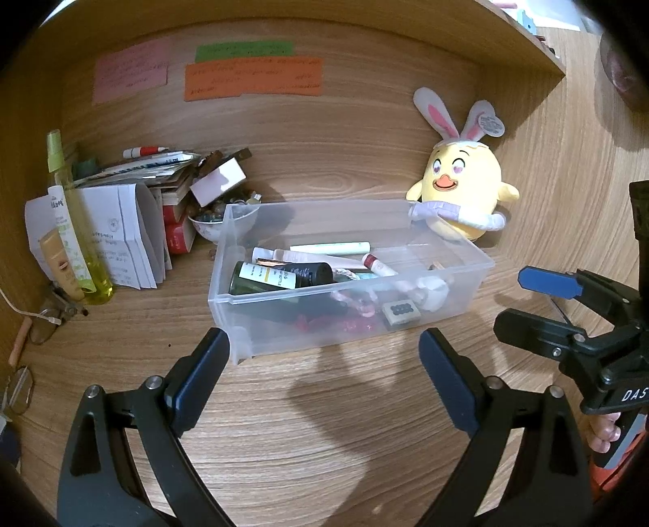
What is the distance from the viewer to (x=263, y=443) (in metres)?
0.138

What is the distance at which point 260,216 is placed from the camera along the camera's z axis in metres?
0.289

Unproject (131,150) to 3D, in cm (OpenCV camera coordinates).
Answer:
(-30.0, -17.4, 27.1)

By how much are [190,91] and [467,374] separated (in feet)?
1.420

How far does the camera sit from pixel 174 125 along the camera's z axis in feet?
0.942

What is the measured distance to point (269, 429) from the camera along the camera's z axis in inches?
5.82

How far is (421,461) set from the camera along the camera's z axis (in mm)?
126

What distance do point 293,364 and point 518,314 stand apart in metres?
0.172

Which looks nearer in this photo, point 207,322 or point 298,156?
point 207,322

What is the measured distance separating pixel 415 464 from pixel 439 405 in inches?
2.22

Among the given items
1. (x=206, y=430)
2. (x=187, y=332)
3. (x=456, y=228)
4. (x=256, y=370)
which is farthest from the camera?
(x=456, y=228)

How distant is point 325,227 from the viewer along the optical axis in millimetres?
321

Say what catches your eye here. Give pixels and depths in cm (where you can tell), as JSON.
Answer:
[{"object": "dark green bottle", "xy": [264, 278], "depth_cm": 17.8}, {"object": "mahjong tile", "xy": [401, 311], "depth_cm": 21.2}, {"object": "clear plastic bin", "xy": [283, 320]}, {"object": "yellow-green spray bottle", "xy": [77, 226]}, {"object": "bowl", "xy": [208, 230], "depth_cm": 30.0}]

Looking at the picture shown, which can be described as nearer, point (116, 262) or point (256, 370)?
point (256, 370)

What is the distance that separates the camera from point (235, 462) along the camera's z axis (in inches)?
4.78

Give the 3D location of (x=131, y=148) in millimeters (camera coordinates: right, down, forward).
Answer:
(-302, -178, 273)

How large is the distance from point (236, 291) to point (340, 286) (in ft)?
0.242

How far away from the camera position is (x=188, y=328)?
21.7cm
